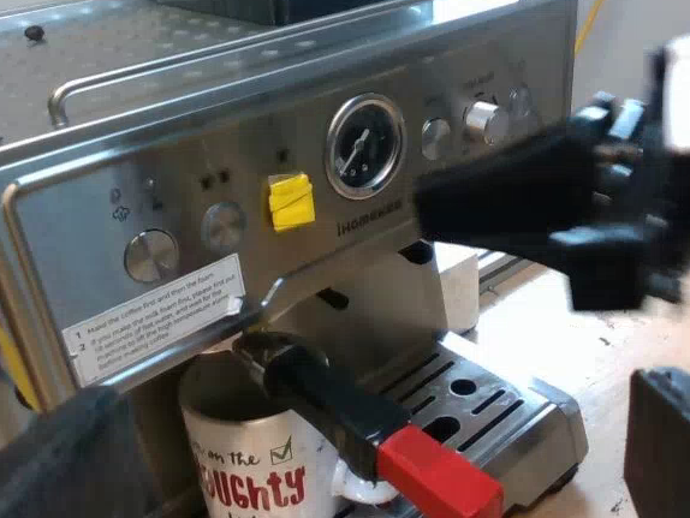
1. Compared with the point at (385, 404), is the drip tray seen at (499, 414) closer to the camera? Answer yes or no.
no
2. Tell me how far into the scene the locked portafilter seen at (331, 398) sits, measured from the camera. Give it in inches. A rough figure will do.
11 in
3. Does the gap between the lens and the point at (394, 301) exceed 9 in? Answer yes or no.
yes
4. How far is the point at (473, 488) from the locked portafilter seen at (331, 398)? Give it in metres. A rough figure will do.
0.07 m
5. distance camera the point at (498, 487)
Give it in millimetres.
250 mm
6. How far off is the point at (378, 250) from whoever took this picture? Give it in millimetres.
342 mm
